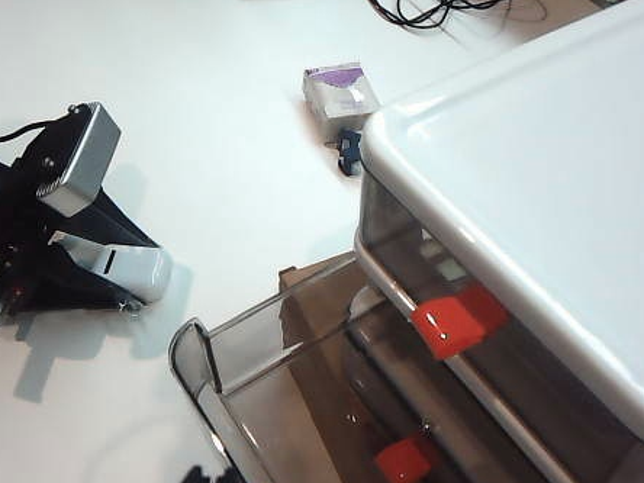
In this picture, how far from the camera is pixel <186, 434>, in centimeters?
40.4 centimeters
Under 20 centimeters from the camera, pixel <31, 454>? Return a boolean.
False
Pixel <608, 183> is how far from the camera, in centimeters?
19.6 centimeters
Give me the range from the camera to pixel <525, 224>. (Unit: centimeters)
18.6 centimeters
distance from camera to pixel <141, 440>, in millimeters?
401 millimeters
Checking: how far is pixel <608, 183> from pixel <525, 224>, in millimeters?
30 millimeters
